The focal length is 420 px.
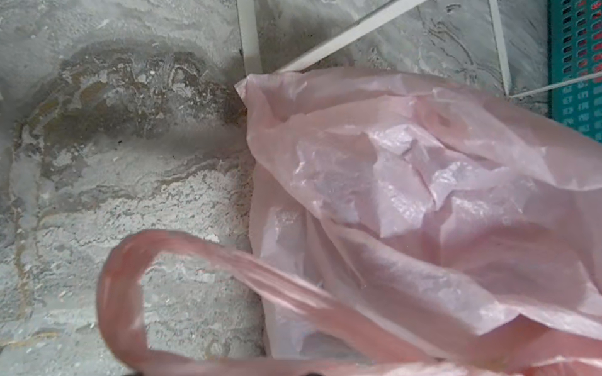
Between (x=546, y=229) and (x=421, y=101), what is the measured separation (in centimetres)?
6.6

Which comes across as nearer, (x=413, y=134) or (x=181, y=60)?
(x=413, y=134)

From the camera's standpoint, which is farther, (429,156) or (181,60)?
(181,60)

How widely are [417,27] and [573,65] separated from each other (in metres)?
0.196

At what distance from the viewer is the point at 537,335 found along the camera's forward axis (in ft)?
0.578

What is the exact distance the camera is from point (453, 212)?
19.2cm

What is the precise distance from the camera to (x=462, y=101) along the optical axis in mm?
187

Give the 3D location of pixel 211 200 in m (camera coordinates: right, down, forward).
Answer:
(-0.050, 0.006, 0.228)

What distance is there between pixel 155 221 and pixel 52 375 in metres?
0.078

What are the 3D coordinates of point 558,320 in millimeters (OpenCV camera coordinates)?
(87, 43, 170)

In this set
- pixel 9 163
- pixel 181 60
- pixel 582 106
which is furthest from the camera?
pixel 582 106

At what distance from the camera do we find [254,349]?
0.237 m

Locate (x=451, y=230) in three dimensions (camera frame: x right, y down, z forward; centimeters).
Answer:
(6.1, 1.6, 19.3)

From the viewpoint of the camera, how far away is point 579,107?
0.449m

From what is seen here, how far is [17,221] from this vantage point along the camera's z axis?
6.57 inches

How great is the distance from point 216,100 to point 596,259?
179 mm

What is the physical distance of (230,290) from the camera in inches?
9.08

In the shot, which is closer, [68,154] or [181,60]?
[68,154]

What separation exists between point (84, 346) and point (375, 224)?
5.46 inches

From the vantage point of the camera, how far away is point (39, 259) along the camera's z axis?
0.171 metres

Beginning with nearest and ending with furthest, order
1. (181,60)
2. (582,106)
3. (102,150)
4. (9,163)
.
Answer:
(9,163) < (102,150) < (181,60) < (582,106)

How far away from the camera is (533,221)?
18.9 cm

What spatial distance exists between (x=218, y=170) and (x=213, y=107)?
0.112ft
